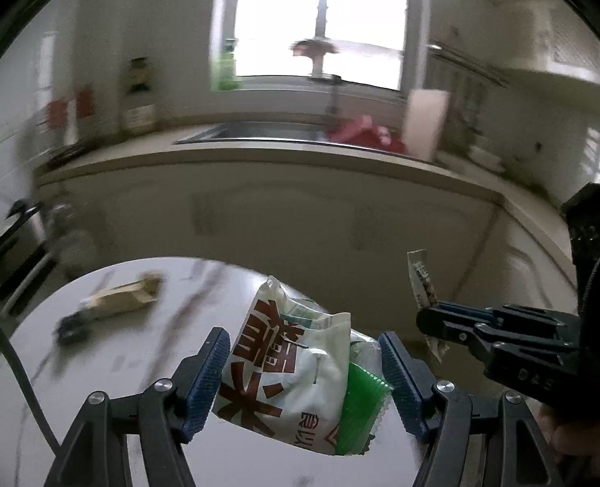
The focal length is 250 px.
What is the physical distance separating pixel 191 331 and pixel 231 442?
14.5cm

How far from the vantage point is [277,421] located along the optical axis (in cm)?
8.2

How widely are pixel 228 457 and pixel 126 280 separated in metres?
0.30

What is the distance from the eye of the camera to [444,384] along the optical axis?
0.07m

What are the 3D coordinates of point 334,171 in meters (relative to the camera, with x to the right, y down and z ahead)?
(0.092, -0.196, 0.681)

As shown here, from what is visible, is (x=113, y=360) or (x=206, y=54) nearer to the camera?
(x=113, y=360)

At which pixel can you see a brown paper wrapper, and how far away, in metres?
[117,300], 0.287 metres

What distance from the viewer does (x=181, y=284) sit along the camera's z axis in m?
0.35

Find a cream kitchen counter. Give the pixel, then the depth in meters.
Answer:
(302,158), 0.666 meters

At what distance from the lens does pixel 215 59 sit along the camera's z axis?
3.113 feet

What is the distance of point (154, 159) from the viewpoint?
2.227ft

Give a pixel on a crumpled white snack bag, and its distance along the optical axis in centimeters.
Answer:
(286,363), 9.5 centimeters

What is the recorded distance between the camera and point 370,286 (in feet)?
2.95

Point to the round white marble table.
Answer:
(63, 406)

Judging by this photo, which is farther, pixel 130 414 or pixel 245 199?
pixel 245 199

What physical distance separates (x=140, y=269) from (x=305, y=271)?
0.59 meters

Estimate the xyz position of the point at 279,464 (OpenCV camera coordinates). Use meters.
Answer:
(-0.020, 0.199, 0.171)

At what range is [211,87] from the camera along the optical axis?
1.02 metres

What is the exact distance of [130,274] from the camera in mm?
356

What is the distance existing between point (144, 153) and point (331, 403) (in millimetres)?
849

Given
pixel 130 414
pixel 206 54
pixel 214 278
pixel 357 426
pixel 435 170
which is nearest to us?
pixel 130 414
